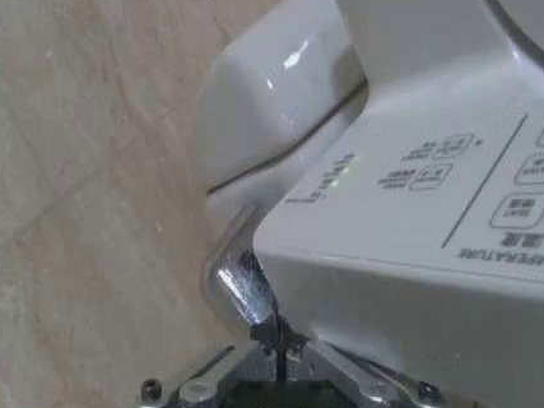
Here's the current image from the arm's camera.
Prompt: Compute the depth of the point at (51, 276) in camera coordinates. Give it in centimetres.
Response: 32.2 centimetres

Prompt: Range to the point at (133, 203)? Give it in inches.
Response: 14.7 inches

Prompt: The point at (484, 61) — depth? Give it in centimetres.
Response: 15.1 centimetres

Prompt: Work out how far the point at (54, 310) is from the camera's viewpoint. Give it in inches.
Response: 12.6 inches

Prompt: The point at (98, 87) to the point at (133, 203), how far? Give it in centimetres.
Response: 8.6 centimetres

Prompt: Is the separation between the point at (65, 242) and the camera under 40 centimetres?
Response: yep

